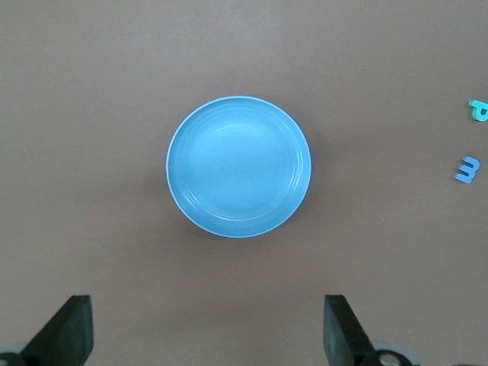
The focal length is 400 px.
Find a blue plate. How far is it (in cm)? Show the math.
Location: (238, 166)
Endpoints: (166, 167), (310, 167)
Size in pixels = 310 - 166 = 144 px
Actual size ≈ 19.6 cm
Distance = focal length × actual size / size in pixels = 400 × 19.6 / 144 = 54.4 cm
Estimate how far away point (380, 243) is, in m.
0.585
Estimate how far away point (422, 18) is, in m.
0.532
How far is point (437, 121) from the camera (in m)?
0.557
